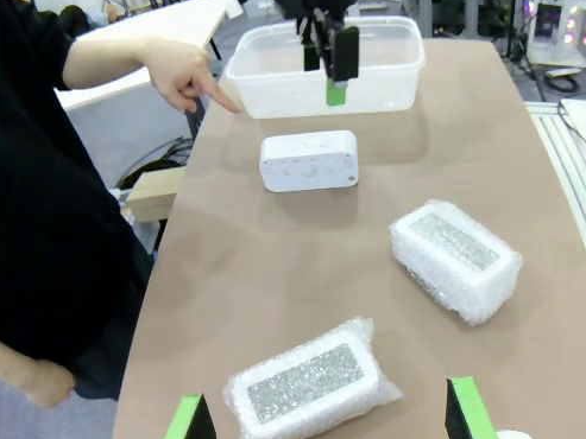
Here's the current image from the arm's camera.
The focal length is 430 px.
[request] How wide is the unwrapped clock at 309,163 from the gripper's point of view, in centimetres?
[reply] 8.3 cm
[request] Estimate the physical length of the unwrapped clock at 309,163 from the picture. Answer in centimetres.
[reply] 13.5 cm
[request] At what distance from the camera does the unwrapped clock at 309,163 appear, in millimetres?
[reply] 572 mm
